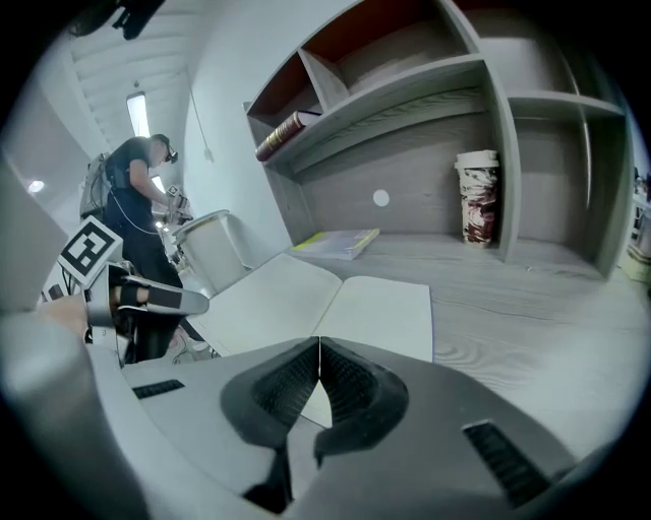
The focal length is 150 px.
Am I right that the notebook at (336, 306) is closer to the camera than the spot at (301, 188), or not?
Yes.
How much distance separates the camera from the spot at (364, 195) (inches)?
17.3 in.
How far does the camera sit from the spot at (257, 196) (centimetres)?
82.9 cm.
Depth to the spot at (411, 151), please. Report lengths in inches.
11.4 in.
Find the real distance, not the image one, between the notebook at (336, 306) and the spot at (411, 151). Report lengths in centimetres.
38.9 cm.
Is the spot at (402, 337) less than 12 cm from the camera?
No.
